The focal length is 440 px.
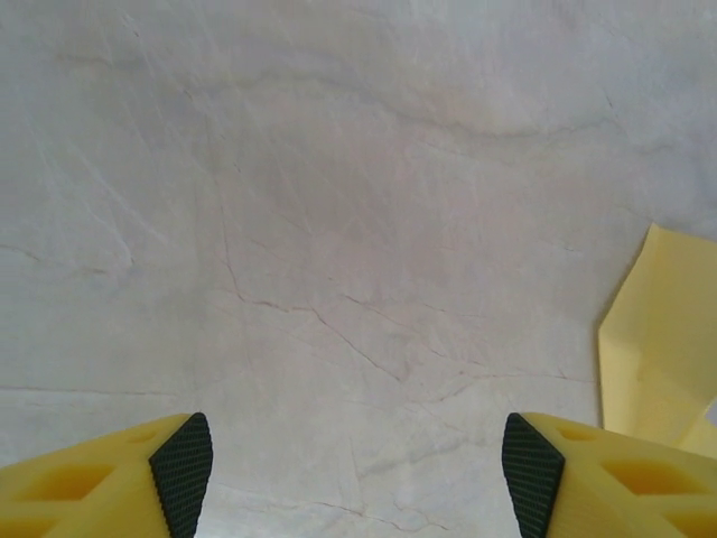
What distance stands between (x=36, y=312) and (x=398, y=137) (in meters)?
0.187

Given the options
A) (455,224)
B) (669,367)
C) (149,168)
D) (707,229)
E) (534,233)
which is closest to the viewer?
(149,168)

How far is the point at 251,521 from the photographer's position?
195mm

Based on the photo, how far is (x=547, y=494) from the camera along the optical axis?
0.247 feet

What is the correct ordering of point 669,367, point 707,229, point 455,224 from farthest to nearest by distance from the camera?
1. point 707,229
2. point 669,367
3. point 455,224

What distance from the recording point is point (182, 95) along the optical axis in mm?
199

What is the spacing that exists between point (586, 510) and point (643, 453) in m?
0.016

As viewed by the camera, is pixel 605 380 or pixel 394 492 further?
pixel 605 380

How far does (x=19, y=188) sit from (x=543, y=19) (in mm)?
314

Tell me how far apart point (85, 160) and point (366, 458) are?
187mm

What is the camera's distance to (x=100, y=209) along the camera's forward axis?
183 mm

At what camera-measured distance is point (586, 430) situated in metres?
0.078

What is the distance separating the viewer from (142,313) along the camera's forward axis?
18.6 cm

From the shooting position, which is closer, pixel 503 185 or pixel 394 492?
pixel 394 492

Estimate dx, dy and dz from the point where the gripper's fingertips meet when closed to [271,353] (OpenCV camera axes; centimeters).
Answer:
(-3.8, 0.4, 11.2)

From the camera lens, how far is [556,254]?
10.85 inches

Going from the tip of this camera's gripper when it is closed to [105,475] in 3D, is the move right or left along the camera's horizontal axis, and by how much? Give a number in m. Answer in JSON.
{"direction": "left", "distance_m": 0.040}

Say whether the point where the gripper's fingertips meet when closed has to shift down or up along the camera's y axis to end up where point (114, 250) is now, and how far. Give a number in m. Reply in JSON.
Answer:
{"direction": "up", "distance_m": 0.044}

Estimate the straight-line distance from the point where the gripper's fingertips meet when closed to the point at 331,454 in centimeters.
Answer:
13.1

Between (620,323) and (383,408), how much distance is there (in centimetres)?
18.0

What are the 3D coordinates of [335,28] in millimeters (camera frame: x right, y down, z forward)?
(-9, -128, 231)

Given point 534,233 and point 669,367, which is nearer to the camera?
point 534,233

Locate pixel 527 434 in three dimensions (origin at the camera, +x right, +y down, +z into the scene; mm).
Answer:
(33, 31, 83)

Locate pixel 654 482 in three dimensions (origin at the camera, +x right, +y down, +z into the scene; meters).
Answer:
(0.048, 0.034, 0.069)

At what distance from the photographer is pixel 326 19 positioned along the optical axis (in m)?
0.230

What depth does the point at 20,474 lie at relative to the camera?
66 mm
